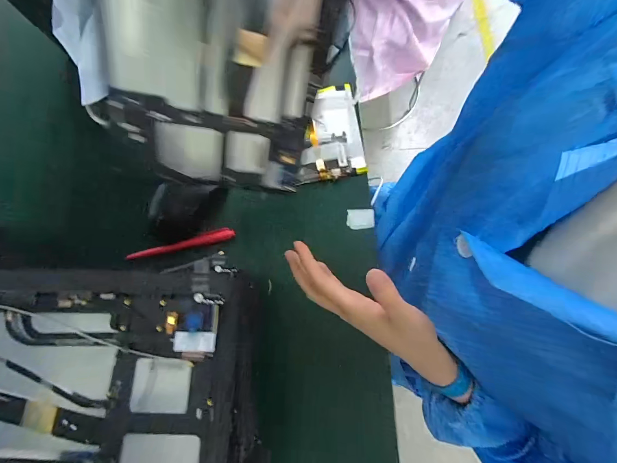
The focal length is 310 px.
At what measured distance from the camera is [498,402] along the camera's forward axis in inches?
9.98

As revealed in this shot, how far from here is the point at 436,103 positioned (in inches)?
51.68

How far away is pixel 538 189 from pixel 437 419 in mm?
233

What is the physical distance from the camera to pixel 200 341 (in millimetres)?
175

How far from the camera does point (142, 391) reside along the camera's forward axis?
0.560 feet

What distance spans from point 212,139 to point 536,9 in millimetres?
307

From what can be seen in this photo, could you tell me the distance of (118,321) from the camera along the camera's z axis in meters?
0.179

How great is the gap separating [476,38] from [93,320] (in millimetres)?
1638

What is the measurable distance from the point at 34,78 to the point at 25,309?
0.498 metres

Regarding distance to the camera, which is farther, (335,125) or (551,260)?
(335,125)

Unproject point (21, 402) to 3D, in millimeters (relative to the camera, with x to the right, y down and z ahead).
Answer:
(-159, 95, 170)

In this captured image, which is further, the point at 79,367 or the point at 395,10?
the point at 395,10

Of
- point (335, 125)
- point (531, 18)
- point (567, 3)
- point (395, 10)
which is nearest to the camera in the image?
point (567, 3)

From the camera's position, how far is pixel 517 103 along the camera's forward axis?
0.255 m

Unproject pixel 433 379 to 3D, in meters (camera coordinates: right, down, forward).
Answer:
(0.108, 0.128, 0.264)

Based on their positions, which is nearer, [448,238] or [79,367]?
[79,367]

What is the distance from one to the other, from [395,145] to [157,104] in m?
1.141

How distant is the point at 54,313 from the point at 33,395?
0.147 feet

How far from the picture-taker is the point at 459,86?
1325mm

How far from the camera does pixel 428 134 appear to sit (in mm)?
1226

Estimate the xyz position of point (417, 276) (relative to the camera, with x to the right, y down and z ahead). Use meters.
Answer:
(0.121, 0.050, 0.339)

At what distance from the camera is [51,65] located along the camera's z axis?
0.491 meters

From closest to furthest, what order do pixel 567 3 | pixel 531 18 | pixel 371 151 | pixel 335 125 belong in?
1. pixel 567 3
2. pixel 531 18
3. pixel 335 125
4. pixel 371 151
